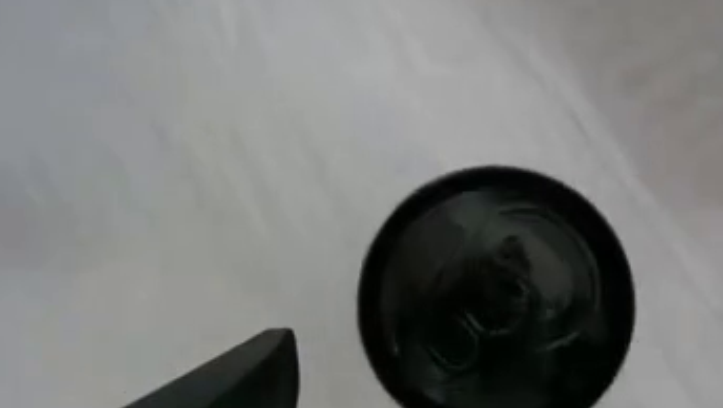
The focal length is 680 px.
Tell me whether the spot at (x=675, y=106) is closer to the camera than the spot at (x=9, y=36). Yes or no?
Yes.

What's the range from the camera to the spot at (x=713, y=34)? Roughly is fine.
27 cm.

How long would a straight line from the spot at (x=230, y=343) to the spot at (x=118, y=221) be? Roughly is fine.
7 cm.

Calculate the distance from the spot at (x=560, y=175) to the spot at (x=9, y=36). Roughly is fine.
25 cm.

Find out if the spot at (x=673, y=186) is farther than 13 cm from the camera
Yes or no?
Yes.

So how far away from us is the spot at (x=118, y=221) in this picture? Roughly is fine.
31 cm.

How far off is the spot at (x=560, y=175) from whoever took this picture? Roughly is fine.
28 cm.

How far back from the lens is the spot at (x=230, y=343)? Roughly is fine.
30 cm.

